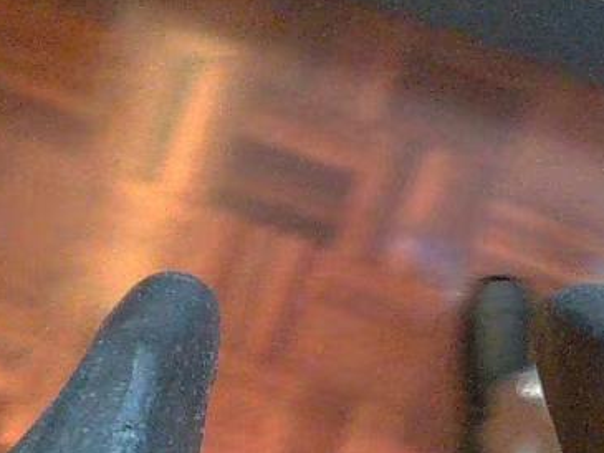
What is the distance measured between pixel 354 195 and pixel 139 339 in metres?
0.564

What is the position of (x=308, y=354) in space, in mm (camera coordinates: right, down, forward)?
(6, 123, 633)

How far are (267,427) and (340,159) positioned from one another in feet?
0.875

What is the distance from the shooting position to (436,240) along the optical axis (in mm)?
629

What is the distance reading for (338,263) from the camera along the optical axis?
63.2cm

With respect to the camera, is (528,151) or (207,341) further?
(528,151)

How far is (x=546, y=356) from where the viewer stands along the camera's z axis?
0.098 m

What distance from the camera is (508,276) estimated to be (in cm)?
62.8

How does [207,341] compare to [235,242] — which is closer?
[207,341]

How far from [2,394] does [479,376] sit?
46.6 cm

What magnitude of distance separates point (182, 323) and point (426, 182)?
565 mm

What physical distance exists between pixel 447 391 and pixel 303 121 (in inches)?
11.57

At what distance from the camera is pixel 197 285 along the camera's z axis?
0.313 ft

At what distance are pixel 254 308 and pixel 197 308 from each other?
1.802 feet

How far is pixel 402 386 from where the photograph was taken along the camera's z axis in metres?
0.631

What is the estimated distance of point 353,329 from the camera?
0.631m

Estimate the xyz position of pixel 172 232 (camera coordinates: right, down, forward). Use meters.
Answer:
(-0.122, 0.006, 0.633)

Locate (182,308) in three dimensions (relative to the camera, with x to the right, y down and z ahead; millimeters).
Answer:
(-15, 11, 86)

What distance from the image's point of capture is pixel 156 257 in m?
0.636

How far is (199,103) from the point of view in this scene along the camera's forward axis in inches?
24.94
